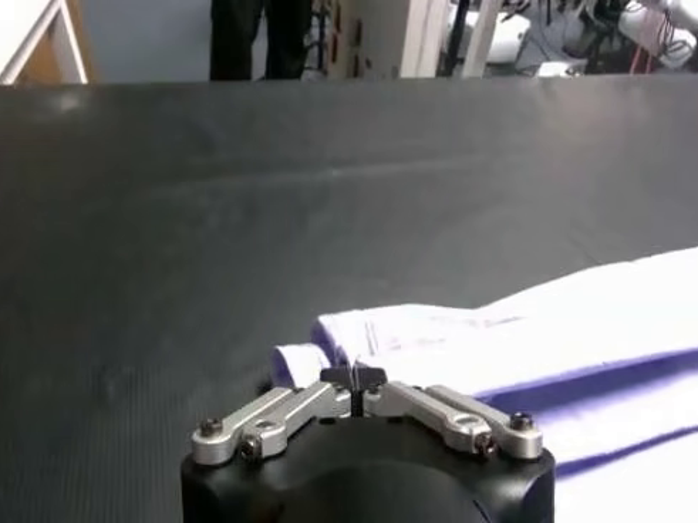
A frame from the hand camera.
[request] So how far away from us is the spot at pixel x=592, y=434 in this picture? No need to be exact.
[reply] Somewhere near 27 cm.
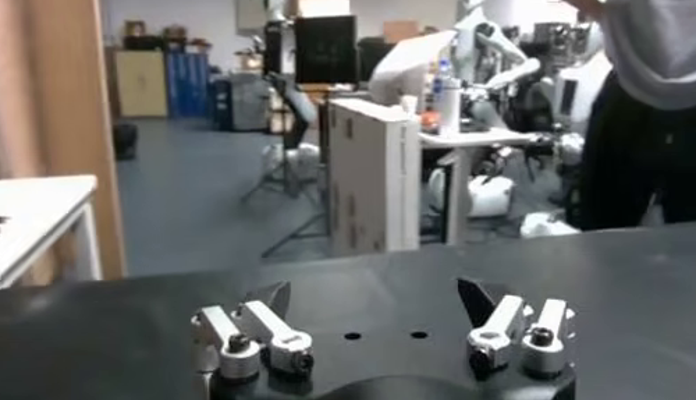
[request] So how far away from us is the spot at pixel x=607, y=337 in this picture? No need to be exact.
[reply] Somewhere near 47 cm.
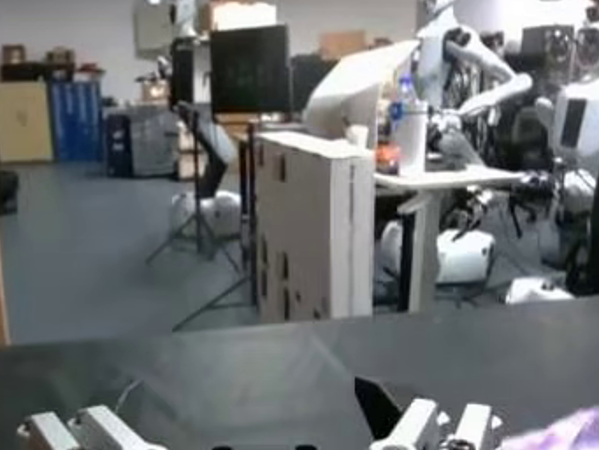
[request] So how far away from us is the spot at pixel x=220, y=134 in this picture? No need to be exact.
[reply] Somewhere near 365 cm.
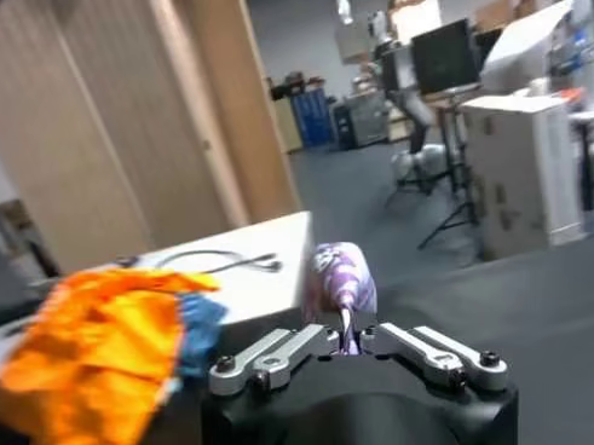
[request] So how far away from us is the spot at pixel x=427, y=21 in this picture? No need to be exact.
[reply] Somewhere near 608 cm.
